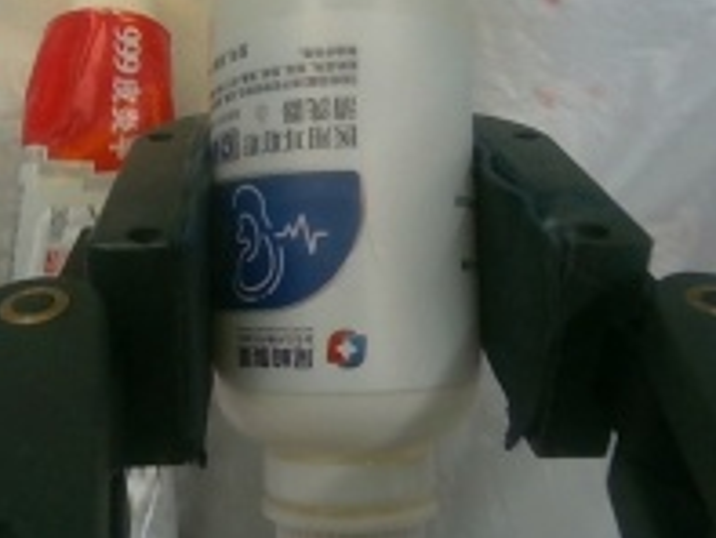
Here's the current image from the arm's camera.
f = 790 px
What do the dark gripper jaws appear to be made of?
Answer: The dark gripper jaws appear to be made of plastic.
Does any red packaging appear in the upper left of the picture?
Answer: Yes, red packaging with white characters appears in the upper left.
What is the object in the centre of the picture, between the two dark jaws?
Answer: It is a white bottle, held upside down.
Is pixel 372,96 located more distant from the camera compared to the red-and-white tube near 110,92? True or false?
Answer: false
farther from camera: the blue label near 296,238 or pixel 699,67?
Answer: pixel 699,67
